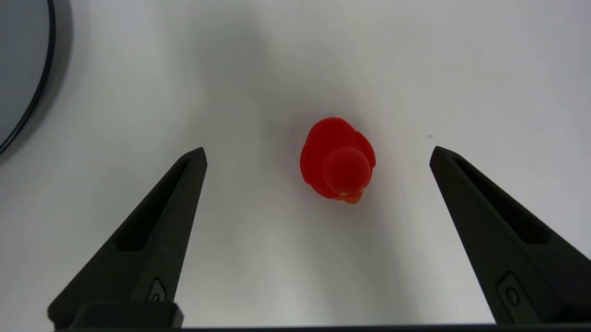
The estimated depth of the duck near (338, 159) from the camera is 16.9cm.
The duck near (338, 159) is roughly 4.5cm across.
